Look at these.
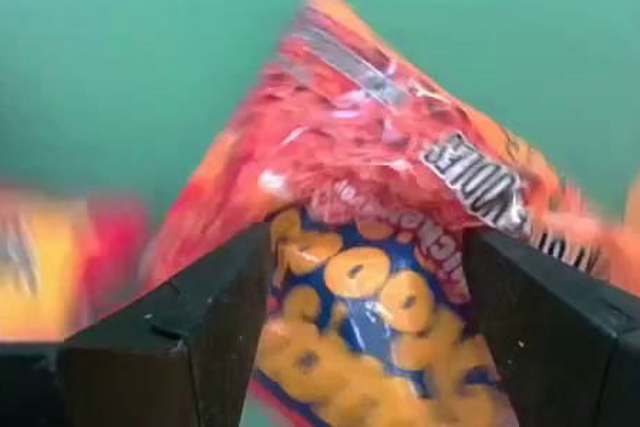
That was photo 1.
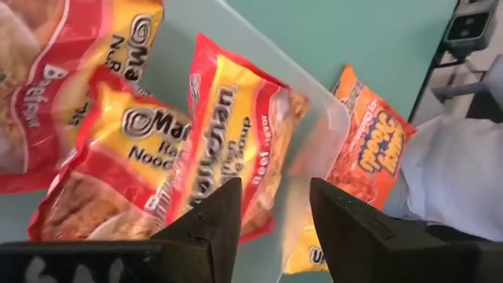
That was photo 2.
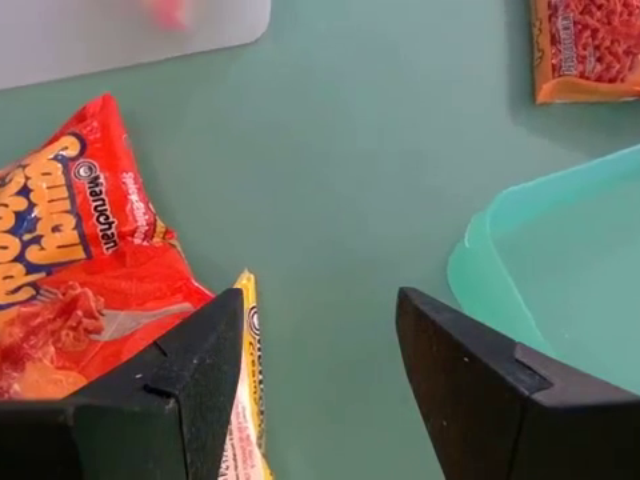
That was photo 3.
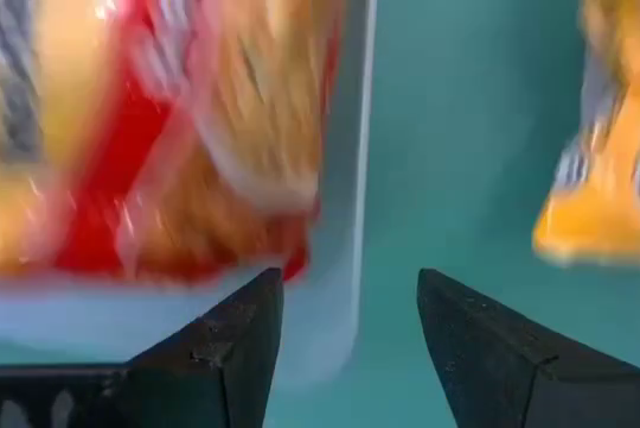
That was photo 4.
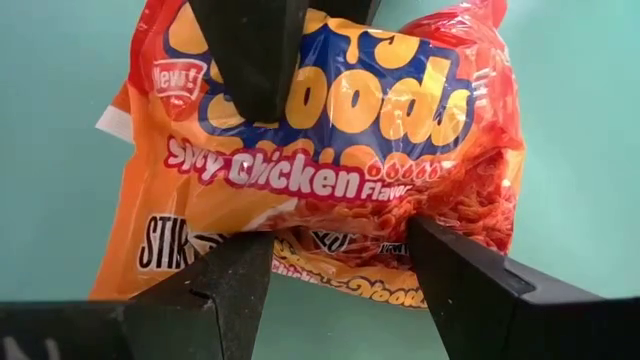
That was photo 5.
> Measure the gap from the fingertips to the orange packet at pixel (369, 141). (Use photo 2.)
188mm.
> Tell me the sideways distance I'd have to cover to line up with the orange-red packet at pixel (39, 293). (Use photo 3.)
Maybe 107mm to the left.
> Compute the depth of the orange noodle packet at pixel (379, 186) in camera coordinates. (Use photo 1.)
103mm.
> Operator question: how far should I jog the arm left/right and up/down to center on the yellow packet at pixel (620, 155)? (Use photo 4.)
The offset is 67mm to the right and 37mm up.
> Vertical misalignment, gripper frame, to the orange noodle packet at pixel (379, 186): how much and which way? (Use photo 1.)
You need 17mm up.
